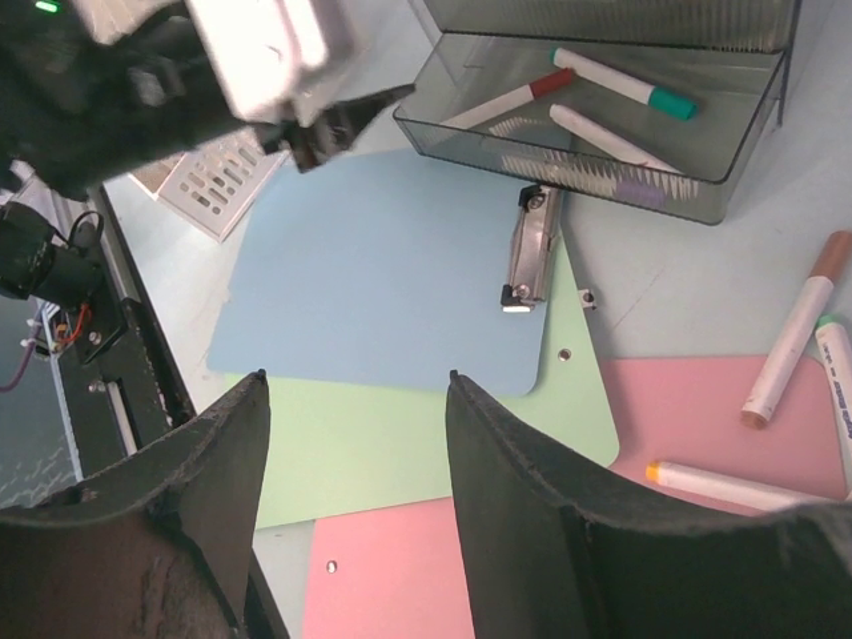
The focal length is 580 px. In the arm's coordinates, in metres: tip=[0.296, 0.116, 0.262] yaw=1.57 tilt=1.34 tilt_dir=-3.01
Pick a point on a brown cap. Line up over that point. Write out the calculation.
Brown cap: pixel (830, 265)
Spot straight below the gripper: (554, 493)
Offset right in the image ≈ 0.166 m
Offset up in the image ≈ 0.109 m
Image right, in the arm's axes = (cos(yaw), sin(yaw)) = (cos(1.57), sin(1.57)) = (0.001, 1.000)
Image up, in the arm's axes = (-sin(yaw), cos(yaw)) = (-1.000, 0.001)
Move = offset right * image right + offset up * image up = 0.166 * (0.001, 1.000) + 0.109 * (-1.000, 0.001) = (-0.109, 0.166) m
New position = tip + move = (0.296, 0.116) + (-0.109, 0.166) = (0.187, 0.282) m
Length of the move = sqrt((-0.109)^2 + 0.166^2) = 0.199 m
Already lined up (within 0.02 m)? 0.199 >= 0.02, so no
